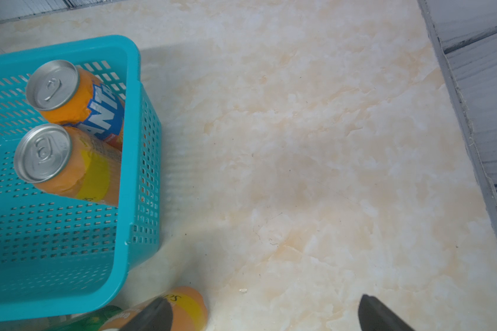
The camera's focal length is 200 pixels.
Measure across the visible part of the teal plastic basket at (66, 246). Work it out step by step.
Actual size ≈ 26.4 cm
Opposite edges: (74, 42), (74, 312)
Size in the image = 312 − 42 = 270 px
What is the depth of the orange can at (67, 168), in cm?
18.2
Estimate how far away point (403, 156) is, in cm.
26.6
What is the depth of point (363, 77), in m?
0.30
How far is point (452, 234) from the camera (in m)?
0.24
